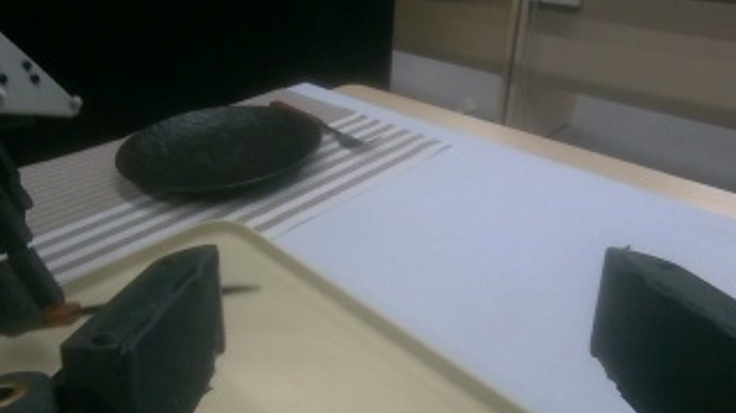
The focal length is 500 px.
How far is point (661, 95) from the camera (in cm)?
124.8
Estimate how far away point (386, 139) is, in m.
0.58
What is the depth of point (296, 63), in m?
1.15
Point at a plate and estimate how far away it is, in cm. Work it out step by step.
Pixel: (222, 148)
Edge pixels: (116, 156), (314, 148)
Apparent size = √((314 − 116)² + (156 − 148)²) = 198 px
Physical size ≈ 19.8 cm
Distance from the camera = focal length × physical size / apparent size = 500 × 19.8 / 198 = 50.0 cm
